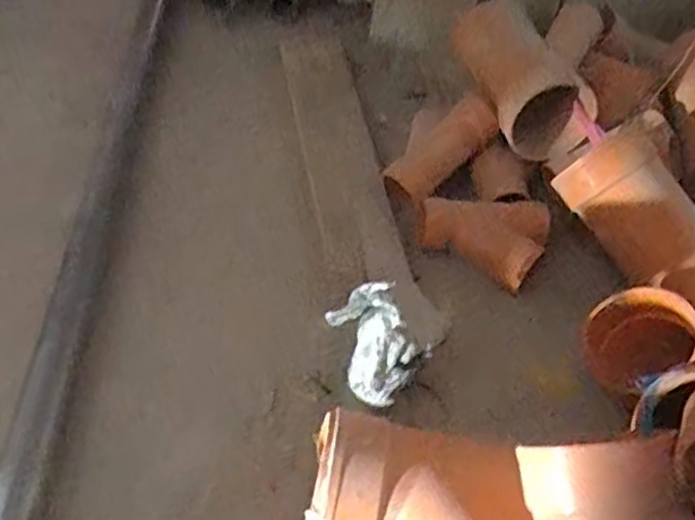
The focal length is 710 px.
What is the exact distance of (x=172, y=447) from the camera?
2.210ft

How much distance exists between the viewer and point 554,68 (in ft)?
3.103

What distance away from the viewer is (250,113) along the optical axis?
944 mm

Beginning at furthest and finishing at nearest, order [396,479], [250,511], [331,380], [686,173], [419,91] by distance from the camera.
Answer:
[419,91]
[686,173]
[331,380]
[250,511]
[396,479]

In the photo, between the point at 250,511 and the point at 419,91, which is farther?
the point at 419,91

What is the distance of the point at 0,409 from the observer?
657 mm

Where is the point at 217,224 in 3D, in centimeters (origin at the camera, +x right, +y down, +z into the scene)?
(-15.0, -4.1, 81.7)

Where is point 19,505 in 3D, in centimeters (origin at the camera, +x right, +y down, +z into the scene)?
(-27.0, 20.3, 58.3)

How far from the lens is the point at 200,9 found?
112.9 centimetres

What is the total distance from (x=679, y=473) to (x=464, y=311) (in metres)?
0.375

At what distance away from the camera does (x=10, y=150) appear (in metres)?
1.012

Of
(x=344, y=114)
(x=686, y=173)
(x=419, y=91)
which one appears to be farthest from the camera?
(x=419, y=91)

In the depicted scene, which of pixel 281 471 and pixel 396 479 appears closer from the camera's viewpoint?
pixel 396 479

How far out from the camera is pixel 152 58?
1149mm

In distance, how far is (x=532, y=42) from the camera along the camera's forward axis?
3.199ft

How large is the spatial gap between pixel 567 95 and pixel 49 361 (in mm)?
695

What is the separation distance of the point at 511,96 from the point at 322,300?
37.9 centimetres

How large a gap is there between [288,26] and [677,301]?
2.670ft

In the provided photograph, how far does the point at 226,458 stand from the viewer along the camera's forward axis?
673 mm

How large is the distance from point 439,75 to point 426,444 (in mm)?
679

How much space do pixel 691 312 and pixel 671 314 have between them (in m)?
0.018

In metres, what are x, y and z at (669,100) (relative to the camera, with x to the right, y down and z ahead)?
(0.422, -0.210, 0.927)

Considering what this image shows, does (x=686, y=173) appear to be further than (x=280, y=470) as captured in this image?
Yes
